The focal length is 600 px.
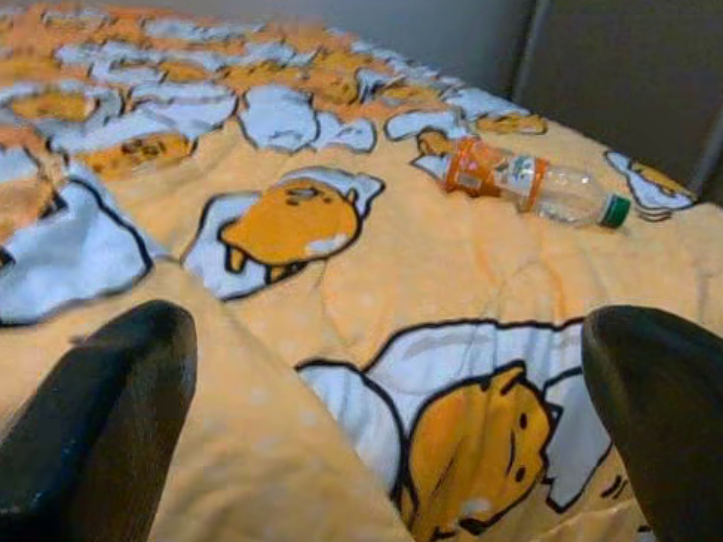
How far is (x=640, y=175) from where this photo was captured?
76.0cm

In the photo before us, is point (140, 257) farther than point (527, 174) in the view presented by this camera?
No

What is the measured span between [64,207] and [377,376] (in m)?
0.229

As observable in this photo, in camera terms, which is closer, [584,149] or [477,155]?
[477,155]

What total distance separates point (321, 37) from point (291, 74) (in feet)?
1.172

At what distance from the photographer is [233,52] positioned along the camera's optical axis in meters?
1.105

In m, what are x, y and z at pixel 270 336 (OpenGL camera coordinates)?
(-0.060, -0.044, -0.403)

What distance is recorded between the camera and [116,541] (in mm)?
69

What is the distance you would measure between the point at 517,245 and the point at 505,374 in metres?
0.149

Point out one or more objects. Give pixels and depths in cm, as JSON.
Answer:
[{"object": "bottle", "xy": [535, 187], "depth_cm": 60.3}]

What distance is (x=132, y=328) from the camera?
0.086 meters

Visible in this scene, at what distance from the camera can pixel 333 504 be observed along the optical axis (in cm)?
33.3

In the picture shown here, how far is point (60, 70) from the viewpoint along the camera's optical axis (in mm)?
861

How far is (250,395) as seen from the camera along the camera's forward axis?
1.080 ft

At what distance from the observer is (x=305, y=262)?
1.553 ft

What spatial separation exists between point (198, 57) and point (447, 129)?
1.607 ft

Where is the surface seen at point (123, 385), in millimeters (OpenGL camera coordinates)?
(-28, -14, -71)

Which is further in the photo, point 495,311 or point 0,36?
point 0,36
